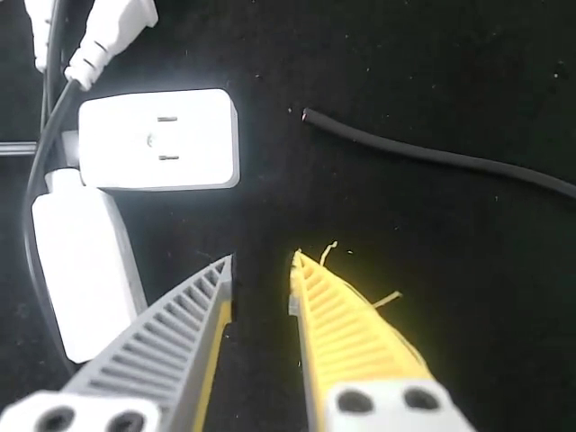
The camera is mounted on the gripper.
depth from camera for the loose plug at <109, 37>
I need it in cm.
13.3
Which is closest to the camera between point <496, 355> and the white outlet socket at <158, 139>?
white outlet socket at <158, 139>
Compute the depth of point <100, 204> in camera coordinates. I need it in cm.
12.4
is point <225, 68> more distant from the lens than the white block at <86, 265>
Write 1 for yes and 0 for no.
1
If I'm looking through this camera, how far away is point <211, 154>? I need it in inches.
5.1
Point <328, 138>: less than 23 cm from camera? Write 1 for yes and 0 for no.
1
